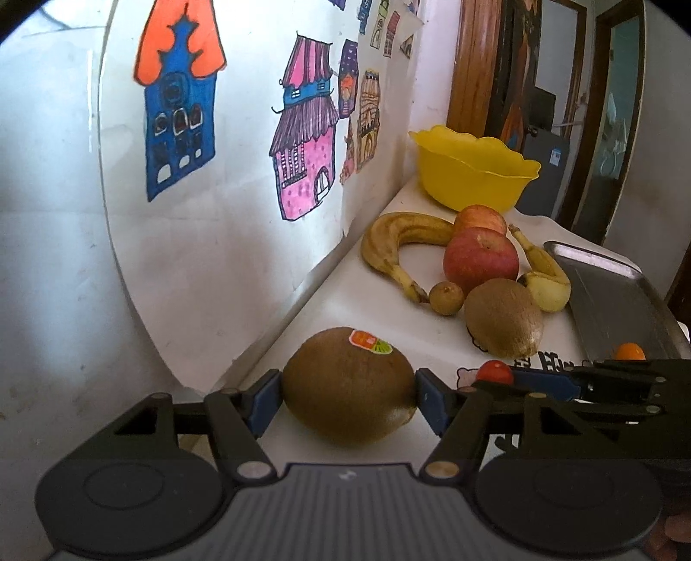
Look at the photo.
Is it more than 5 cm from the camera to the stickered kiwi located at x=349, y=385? Yes
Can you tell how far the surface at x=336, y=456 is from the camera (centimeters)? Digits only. 14.7
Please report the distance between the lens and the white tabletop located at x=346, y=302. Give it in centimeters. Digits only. 25.1
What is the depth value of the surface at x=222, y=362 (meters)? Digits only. 0.124
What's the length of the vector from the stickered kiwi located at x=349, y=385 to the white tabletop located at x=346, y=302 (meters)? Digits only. 0.130
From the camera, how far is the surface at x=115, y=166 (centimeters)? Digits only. 6.9
